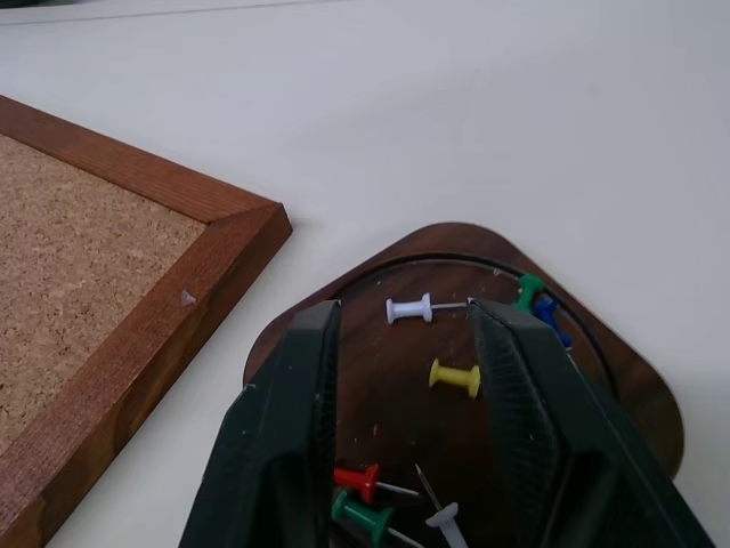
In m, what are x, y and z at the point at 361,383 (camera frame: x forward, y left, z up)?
(0.127, -0.001, -0.030)

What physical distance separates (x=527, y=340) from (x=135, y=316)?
119mm

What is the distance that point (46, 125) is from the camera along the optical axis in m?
0.21

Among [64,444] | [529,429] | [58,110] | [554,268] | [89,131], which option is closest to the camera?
[529,429]

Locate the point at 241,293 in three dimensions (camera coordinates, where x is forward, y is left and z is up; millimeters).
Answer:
(152, 40, -6)

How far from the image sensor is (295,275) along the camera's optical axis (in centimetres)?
15.4

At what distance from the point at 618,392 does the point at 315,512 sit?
0.287 ft

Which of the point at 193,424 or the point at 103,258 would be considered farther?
the point at 103,258

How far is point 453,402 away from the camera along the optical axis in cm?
12.0

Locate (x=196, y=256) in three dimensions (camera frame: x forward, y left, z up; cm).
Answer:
(15.2, 5.5, 0.7)

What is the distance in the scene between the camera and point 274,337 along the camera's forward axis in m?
0.14

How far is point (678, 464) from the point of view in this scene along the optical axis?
0.343 feet

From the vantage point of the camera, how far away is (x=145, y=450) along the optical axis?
127 mm

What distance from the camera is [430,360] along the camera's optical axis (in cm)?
12.8

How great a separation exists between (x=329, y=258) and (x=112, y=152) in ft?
0.37

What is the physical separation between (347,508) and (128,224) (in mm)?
127

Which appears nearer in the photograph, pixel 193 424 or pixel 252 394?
pixel 252 394

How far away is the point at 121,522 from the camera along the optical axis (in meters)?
0.12

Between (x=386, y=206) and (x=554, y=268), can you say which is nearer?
(x=554, y=268)

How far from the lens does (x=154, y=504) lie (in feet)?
0.39

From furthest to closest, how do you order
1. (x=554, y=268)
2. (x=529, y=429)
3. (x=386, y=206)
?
(x=386, y=206), (x=554, y=268), (x=529, y=429)

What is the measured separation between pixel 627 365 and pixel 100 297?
0.529ft

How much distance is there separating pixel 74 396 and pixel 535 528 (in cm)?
12.5
